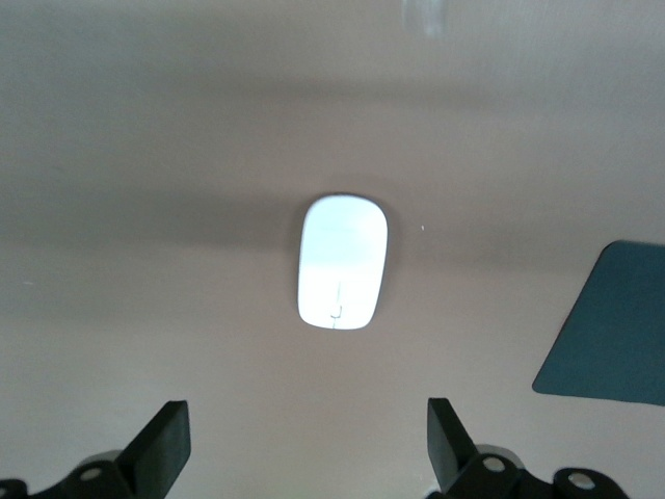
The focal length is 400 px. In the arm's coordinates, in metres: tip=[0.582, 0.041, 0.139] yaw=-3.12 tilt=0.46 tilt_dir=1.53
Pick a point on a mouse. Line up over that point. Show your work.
Mouse: at (344, 263)
Going straight down, the gripper lands at: (325, 246)
Gap right in the picture ≈ 0.013 m
Gap up in the picture ≈ -0.012 m
Picture right, in the arm's axes = (cos(yaw), sin(yaw)) = (cos(-3.12), sin(-3.12)) = (-1.000, -0.022)
Picture up, in the arm's axes = (-sin(yaw), cos(yaw)) = (0.022, -1.000)
Move = gap right × picture right + gap up × picture up = 0.013 × (-1.000, -0.022) + (-0.012) × (0.022, -1.000) = (-0.013, 0.012) m
Goal = tip + move = (0.582, 0.041) + (-0.013, 0.012) = (0.569, 0.053) m
Distance to move = √((-0.013)² + 0.012²) = 0.018 m
Lined up already (within 0.02 m)? 0.018 < 0.02, so yes
